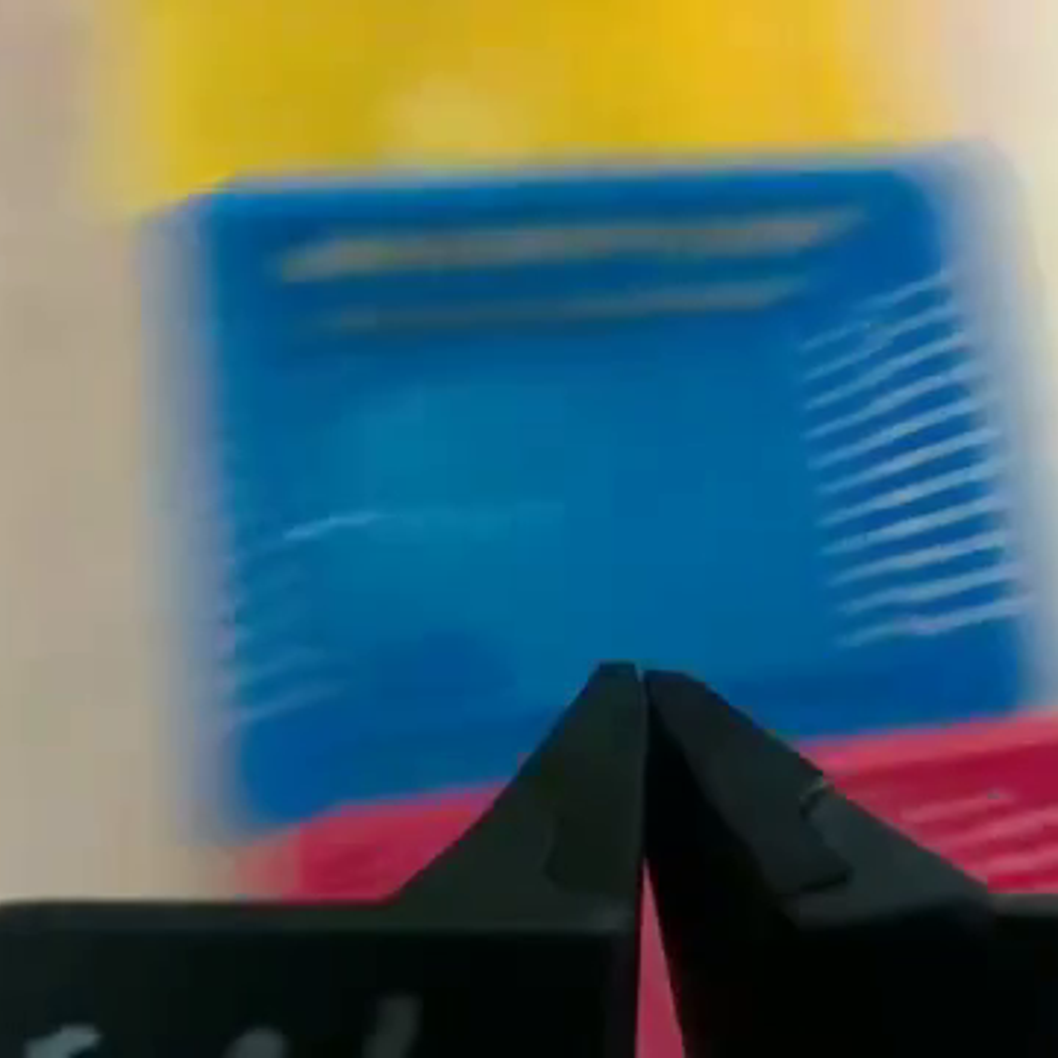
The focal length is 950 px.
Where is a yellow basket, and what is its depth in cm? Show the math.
Location: (260, 86)
Endpoints: (107, 104), (936, 104)
Size in pixels = 936 - 107 = 829 px
Physical size ≈ 21.4 cm
Distance = focal length * physical size / size in pixels = 950 * 21.4 / 829 = 24.5 cm
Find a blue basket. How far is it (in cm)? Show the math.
Location: (601, 415)
Endpoints: (206, 513), (996, 395)
Size in pixels = sqrt((996 - 206)^2 + (513 - 395)^2) = 799 px
Physical size ≈ 19.4 cm
Distance = focal length * physical size / size in pixels = 950 * 19.4 / 799 = 23.1 cm
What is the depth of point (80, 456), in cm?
21.4
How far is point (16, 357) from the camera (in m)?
0.215
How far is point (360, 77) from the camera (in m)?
0.234
